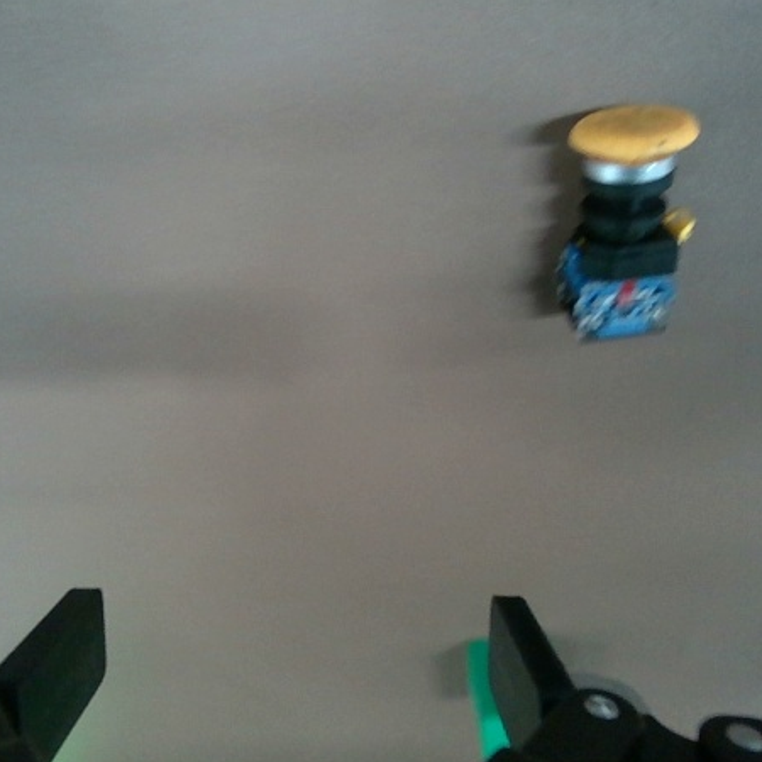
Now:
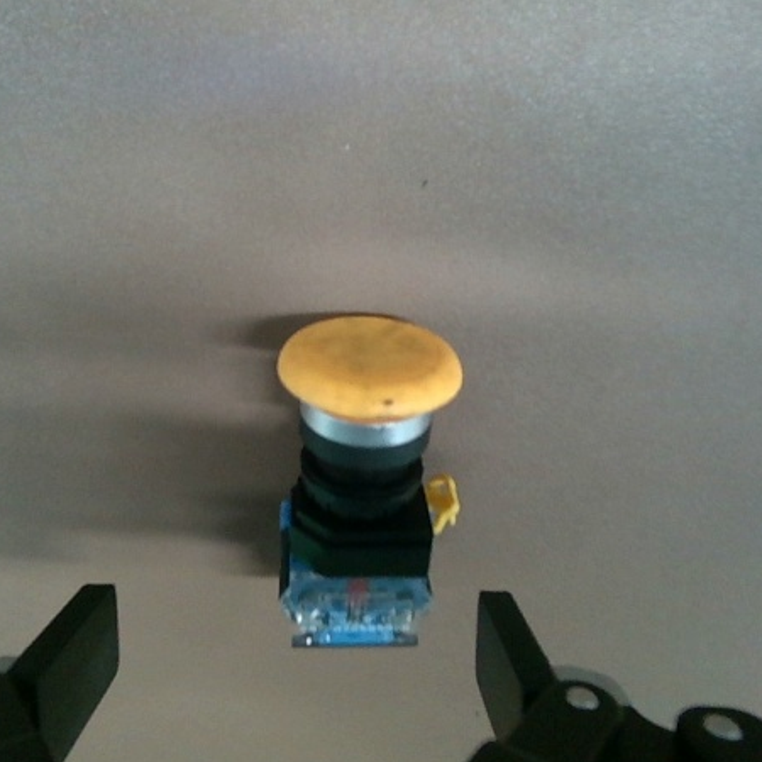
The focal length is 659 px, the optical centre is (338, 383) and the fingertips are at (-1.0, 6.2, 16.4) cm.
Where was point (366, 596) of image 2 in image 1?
[633, 295]
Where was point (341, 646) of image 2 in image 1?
[614, 337]
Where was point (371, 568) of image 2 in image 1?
[638, 271]
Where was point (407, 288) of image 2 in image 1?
[648, 83]
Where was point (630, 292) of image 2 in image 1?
out of view
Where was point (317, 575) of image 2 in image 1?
[602, 283]
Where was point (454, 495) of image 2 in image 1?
[687, 223]
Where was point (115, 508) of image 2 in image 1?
[430, 277]
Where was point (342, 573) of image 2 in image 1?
[619, 278]
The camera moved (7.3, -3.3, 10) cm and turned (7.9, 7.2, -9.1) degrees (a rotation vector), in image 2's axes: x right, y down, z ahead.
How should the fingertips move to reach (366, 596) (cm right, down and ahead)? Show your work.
Match in image 1: (633, 295)
Lens distortion: small
Without the rotation = (633, 295) rotated by (-7.9, -7.2, 9.1) degrees = (540, 427)
Shift in x = 540 - 366 = 174 px
Pixels from centre = 540 - 338 = 202 px
Depth = (focal length * move right - pixels from centre * move ahead) / shift = (659 * 7.3 - 202 * 10) / 174 = (4810.7 - 2020) / 174 = 2790.7 / 174 = 16.0 cm
Right of the camera = (x - centre x) * depth / focal length = (366 - 338) * 16.0 / 659 = 0.7 cm
Down from the camera = (y - centre y) * depth / focal length = (596 - 383) * 16.0 / 659 = 5.2 cm
From the fingertips = (right, down, depth) - fingertips = (0.7, 5.2, 16.0) - (-1.0, 6.2, 16.4) = (1.7, -1.0, -0.4) cm
If I closed now, would that point be between the fingertips? maybe
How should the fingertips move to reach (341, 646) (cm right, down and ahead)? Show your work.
Match in image 1: (614, 337)
Lens distortion: small
Without the rotation = (614, 337) rotated by (-7.9, -7.2, 9.1) degrees = (519, 464)
Shift in y = 464 - 646 = -182 px
Pixels from centre = 464 - 383 = 81 px
Depth = (focal length * move down - pixels from centre * move ahead) / shift = (659 * (-3.3) - 81 * 10) / (-182) = (-2174.7 - 810) / (-182) = -2984.7 / (-182) = 16.4 cm
Right of the camera = (x - centre x) * depth / focal length = (341 - 338) * 16.4 / 659 = 0.1 cm
Down from the camera = (y - centre y) * depth / focal length = (646 - 383) * 16.4 / 659 = 6.5 cm
From the fingertips = (right, down, depth) - fingertips = (0.1, 6.5, 16.4) - (-1.0, 6.2, 16.4) = (1.1, 0.3, 0.0) cm
If I closed now, would that point be between the fingertips? yes
